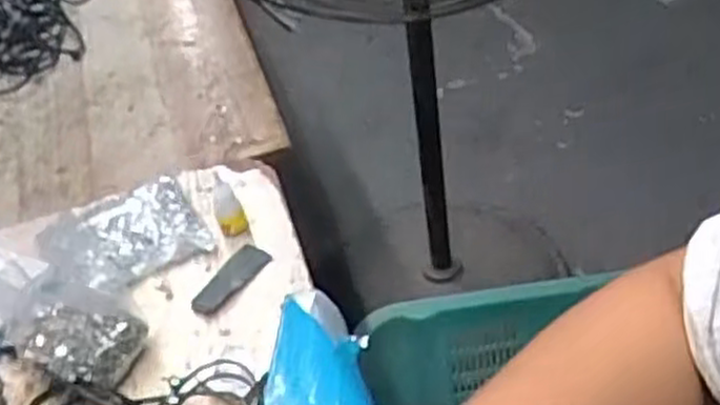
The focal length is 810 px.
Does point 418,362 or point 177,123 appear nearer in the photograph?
point 177,123

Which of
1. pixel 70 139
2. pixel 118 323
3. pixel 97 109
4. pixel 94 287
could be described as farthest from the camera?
pixel 97 109

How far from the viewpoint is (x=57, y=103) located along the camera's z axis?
1248mm

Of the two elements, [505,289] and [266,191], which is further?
[505,289]

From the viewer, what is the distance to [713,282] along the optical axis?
329 mm

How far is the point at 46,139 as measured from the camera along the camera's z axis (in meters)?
1.115

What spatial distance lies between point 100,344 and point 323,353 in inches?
6.51

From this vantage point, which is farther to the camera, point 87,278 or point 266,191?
point 266,191

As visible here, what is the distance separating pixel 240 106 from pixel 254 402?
714 mm

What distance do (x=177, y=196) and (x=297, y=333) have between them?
273 mm

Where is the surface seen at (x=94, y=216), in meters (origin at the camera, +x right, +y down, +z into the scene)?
(-0.258, 0.013, 0.806)

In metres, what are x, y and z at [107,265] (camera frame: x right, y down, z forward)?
(-0.223, 0.056, 0.735)

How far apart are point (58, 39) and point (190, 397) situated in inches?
44.59

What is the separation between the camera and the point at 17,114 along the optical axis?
1.222 m

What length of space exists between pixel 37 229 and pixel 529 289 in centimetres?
94.9

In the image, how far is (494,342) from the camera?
1595 millimetres

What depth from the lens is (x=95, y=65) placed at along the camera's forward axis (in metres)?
1.437

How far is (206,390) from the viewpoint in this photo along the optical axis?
0.588 m

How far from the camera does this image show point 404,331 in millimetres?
1489

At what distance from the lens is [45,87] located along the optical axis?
1312 mm

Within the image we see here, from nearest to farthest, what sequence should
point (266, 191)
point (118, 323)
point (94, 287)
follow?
point (118, 323) < point (94, 287) < point (266, 191)

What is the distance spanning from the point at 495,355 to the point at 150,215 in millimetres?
1027

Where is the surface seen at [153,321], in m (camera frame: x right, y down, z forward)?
(-0.164, 0.095, 0.662)
